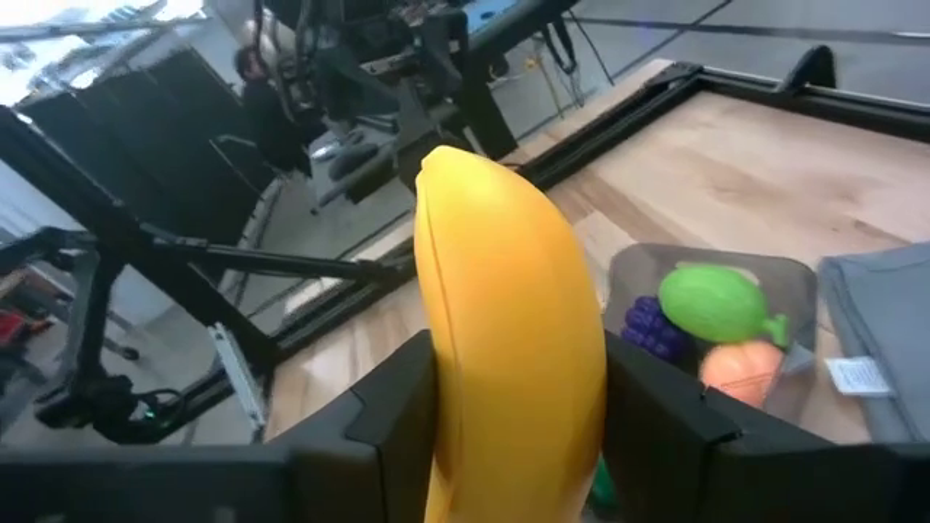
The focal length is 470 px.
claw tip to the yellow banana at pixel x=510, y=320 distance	3 centimeters
